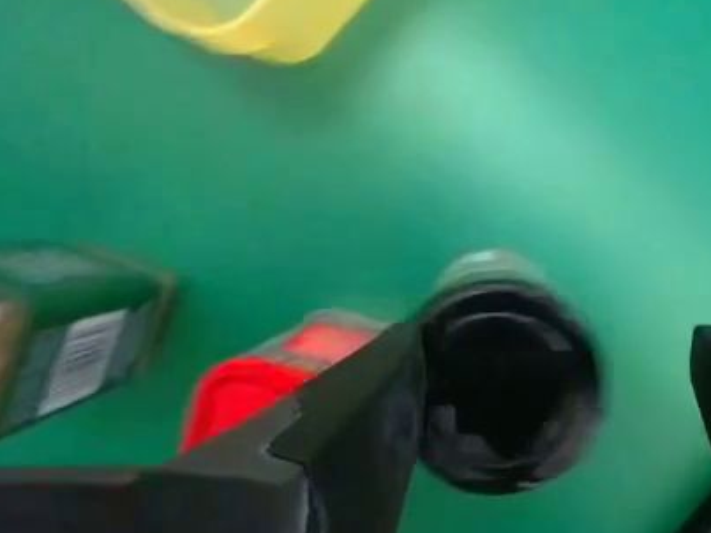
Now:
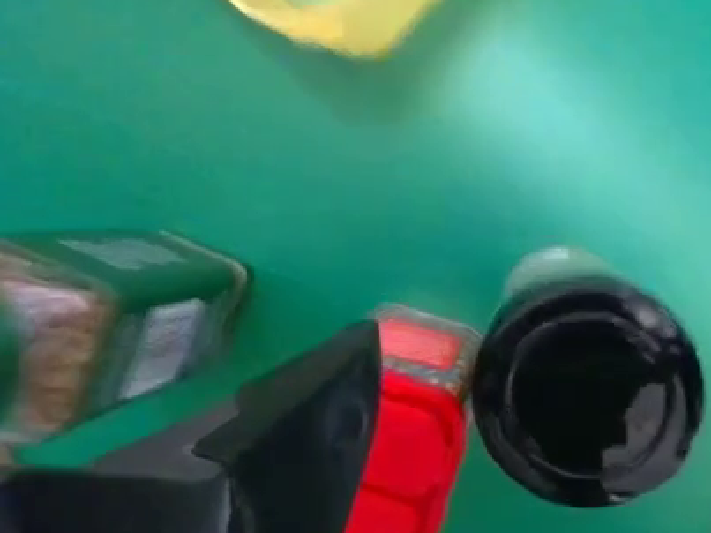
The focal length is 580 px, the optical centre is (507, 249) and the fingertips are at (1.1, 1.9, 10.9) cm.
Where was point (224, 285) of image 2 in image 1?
[150, 295]
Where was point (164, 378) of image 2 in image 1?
[86, 391]
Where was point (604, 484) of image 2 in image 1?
[523, 473]
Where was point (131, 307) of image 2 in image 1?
[47, 321]
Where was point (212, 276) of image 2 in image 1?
[136, 286]
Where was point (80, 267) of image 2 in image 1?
out of view
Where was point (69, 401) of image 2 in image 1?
out of view
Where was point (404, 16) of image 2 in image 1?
[332, 21]
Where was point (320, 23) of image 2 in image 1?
[241, 29]
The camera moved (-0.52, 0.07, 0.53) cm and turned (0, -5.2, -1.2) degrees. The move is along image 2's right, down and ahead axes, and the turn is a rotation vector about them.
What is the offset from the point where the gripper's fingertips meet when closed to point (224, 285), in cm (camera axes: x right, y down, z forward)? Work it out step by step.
In image 1: (150, 295)
Lens distortion: small
With the camera's turn undone = (150, 295) rotated by (0, 5.2, 1.2) degrees = (218, 286)
Disparity in x = 218 - 224 = -6 px, too small to triangulate
Depth: about 20.4 cm
Right of the camera = (x - centre x) * depth / focal length = (224 - 507) * 20.4 / 580 = -10.0 cm
Down from the camera = (y - centre y) * depth / focal length = (285 - 249) * 20.4 / 580 = 1.3 cm
Offset = (right, down, depth) - fingertips = (-10.0, 1.3, 20.4) - (1.1, 1.9, 10.9) = (-11.1, -0.6, 9.5) cm
Is that point where the fingertips would close? no
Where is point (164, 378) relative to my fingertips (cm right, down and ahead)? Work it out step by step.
In image 1: (86, 391)
Lens distortion: small
With the camera's turn undone = (86, 391) rotated by (0, 5.2, 1.2) degrees = (159, 375)
Disparity in x = 159 - 164 = -5 px, too small to triangulate
Depth: about 18.3 cm
Right of the camera: about -11.0 cm
Down from the camera: about 4.1 cm
Offset = (right, down, depth) - fingertips = (-11.0, 4.1, 18.3) - (1.1, 1.9, 10.9) = (-12.1, 2.2, 7.4) cm
Is that point where the fingertips would close? no
